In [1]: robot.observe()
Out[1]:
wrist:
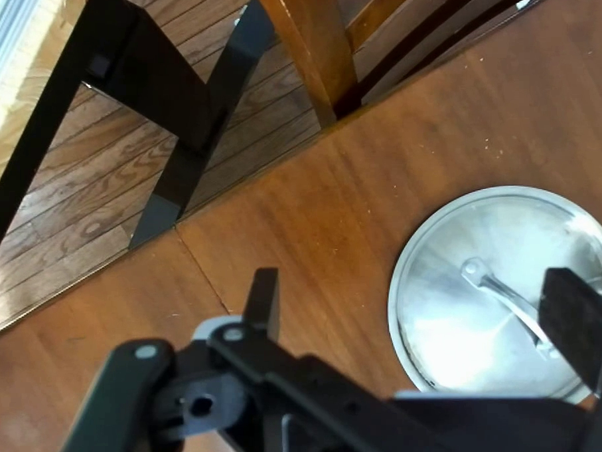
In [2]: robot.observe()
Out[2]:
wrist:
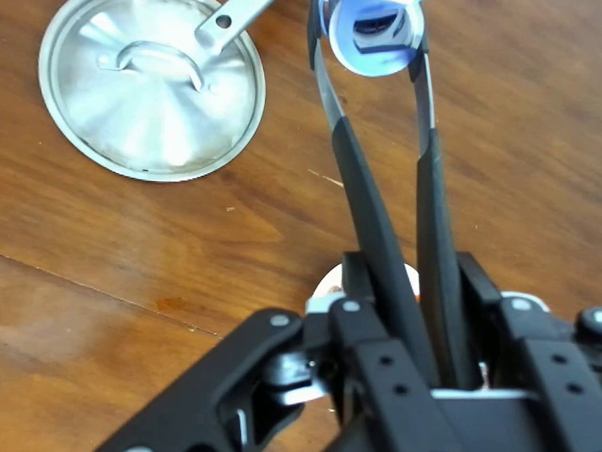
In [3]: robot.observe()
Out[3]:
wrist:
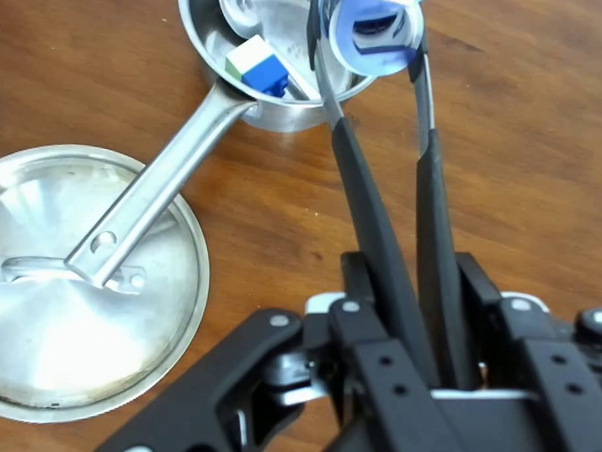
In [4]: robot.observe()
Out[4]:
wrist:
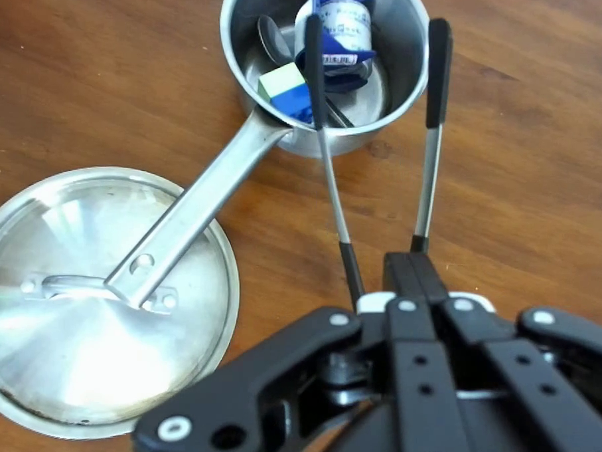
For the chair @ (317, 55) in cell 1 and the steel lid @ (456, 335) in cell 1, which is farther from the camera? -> the steel lid
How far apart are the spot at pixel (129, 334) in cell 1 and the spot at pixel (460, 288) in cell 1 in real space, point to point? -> 0.27 metres
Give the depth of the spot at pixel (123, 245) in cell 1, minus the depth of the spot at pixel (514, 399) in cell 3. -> 1.13 metres
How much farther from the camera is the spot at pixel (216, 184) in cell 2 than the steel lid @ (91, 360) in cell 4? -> 0.11 metres
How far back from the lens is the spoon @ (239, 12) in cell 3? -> 0.40 metres
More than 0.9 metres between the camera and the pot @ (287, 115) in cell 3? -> no
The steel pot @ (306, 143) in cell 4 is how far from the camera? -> 0.37 metres
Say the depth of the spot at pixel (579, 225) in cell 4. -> 0.43 metres
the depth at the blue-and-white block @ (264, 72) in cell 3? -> 0.35 metres
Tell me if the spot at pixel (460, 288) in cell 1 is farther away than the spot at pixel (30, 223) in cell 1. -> no
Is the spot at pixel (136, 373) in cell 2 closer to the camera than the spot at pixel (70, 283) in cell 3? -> no
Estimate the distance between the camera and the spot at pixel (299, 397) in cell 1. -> 0.09 metres
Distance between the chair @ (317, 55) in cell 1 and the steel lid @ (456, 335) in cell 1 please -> 0.24 metres
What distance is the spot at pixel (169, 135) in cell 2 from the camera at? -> 0.45 metres
